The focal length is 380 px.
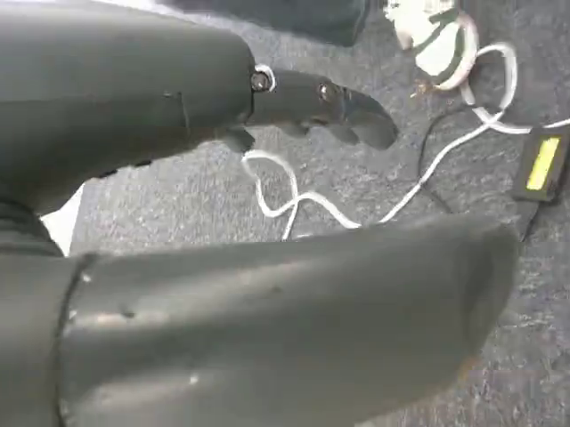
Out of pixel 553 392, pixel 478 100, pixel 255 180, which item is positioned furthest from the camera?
pixel 255 180

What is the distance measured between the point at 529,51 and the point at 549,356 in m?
0.43

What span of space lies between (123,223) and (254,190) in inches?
22.32

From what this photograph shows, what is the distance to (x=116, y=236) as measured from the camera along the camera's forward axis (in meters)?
1.23

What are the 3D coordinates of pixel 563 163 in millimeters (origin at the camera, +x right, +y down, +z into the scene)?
(352, -64, 468)

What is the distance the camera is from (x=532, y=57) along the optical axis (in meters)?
0.54

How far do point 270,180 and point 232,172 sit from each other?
0.14m

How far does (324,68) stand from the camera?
2.674 ft

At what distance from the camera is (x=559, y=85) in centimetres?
50.9

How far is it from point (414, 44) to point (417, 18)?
0.04m

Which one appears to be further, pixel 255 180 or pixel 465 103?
pixel 255 180

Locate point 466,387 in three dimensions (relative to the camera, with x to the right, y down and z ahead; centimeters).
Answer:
(23.7, 22.8, 48.6)

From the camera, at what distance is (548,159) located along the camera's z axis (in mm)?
480

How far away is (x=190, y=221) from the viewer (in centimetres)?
99.6

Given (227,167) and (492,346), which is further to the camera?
(227,167)

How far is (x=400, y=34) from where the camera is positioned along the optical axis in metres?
0.63

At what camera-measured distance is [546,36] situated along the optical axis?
0.54 meters

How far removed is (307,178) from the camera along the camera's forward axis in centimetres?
77.5

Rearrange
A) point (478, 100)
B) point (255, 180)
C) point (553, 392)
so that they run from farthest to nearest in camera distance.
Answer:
point (255, 180) → point (478, 100) → point (553, 392)

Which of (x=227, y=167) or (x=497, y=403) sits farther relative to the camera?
(x=227, y=167)

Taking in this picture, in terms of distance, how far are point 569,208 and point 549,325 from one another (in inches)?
5.78

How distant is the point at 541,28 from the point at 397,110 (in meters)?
0.24

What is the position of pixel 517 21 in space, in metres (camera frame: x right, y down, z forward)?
(0.356, -0.295, 0.570)
